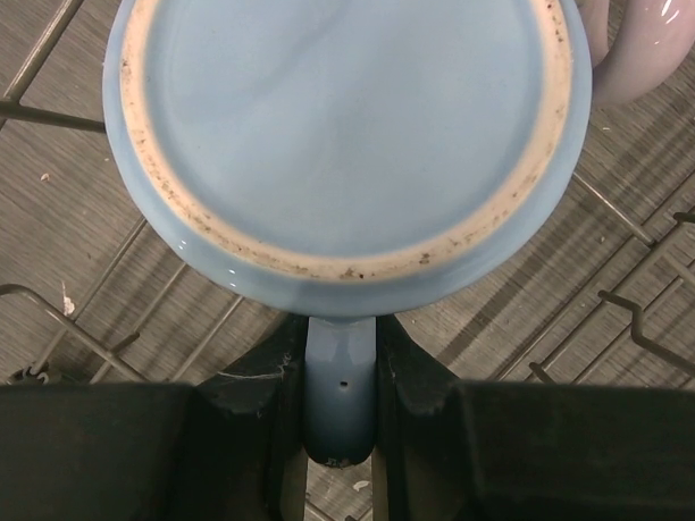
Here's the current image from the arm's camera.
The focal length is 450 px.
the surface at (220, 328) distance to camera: 9.3 inches
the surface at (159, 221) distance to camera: 3.5 inches
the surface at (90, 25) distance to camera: 8.3 inches
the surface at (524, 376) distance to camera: 9.4 inches
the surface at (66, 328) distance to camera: 9.4 inches
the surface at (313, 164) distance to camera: 3.4 inches
